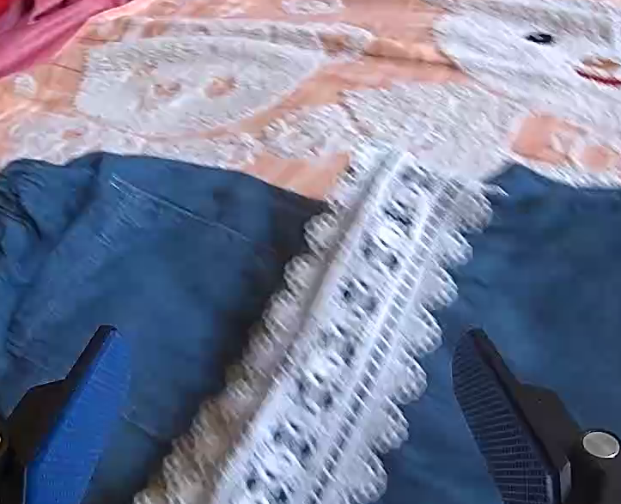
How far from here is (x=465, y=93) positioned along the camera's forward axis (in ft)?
1.101

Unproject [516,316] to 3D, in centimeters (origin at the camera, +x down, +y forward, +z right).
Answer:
(2.6, 19.4, 8.0)

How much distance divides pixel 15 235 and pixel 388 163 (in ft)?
0.607

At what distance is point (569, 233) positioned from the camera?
0.202m

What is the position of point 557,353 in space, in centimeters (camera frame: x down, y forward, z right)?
(4.0, 18.1, 9.3)

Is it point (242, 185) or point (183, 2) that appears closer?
point (242, 185)

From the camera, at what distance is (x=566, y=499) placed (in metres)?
0.071

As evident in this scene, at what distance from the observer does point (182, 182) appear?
26.2 centimetres

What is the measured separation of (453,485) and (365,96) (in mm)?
264

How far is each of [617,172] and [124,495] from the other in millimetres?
299

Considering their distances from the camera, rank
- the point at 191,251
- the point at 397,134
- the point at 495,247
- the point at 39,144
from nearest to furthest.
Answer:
the point at 495,247 → the point at 191,251 → the point at 397,134 → the point at 39,144

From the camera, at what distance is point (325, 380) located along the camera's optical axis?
7.44 inches

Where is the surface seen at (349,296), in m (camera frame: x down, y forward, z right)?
(0.017, 0.201, 0.015)

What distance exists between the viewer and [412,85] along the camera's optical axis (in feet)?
1.150

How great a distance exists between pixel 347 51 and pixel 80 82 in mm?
249

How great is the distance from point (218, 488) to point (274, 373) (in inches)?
1.86

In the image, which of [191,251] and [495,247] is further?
[191,251]

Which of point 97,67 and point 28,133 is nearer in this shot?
point 28,133

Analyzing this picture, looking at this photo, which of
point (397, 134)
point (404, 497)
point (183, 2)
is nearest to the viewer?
point (404, 497)

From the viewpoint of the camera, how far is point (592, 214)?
20.2 cm

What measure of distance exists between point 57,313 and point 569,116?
1.046 feet

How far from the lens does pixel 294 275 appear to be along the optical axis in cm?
21.3

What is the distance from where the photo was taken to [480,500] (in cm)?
16.2
